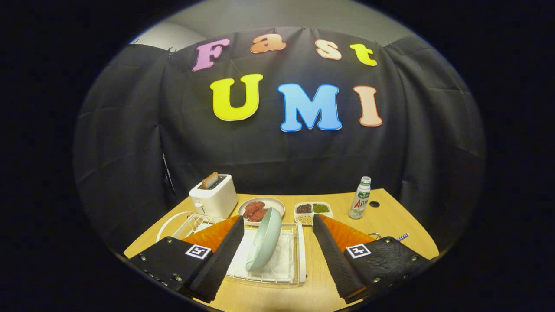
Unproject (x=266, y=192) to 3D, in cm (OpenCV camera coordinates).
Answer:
(-8.2, 20.4, 80.6)

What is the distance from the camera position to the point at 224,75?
666 mm

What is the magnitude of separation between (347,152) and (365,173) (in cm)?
20.8

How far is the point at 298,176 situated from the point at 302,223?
364 mm

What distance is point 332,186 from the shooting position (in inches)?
31.88

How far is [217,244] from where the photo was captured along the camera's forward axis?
0.254 ft

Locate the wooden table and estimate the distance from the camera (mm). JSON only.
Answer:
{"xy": [390, 221], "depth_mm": 379}

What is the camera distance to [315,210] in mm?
533

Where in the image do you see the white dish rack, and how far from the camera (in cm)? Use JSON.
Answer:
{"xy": [291, 264], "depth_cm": 28.9}

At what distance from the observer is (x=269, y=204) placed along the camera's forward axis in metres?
0.600

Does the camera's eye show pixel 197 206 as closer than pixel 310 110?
Yes

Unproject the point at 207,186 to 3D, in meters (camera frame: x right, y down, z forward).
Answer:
(-0.278, 0.108, 0.489)

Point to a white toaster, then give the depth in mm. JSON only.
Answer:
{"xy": [214, 196], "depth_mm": 435}

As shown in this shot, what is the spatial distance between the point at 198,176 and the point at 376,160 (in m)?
1.153

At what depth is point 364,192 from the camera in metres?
0.415

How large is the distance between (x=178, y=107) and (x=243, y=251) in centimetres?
97.5

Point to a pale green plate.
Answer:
[265, 238]

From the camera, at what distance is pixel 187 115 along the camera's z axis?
705 millimetres

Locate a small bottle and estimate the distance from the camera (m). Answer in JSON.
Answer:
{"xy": [360, 198], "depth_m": 0.427}

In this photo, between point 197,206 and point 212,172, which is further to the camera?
point 212,172

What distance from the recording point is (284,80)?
26.74 inches

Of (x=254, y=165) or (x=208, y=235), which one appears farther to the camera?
(x=254, y=165)
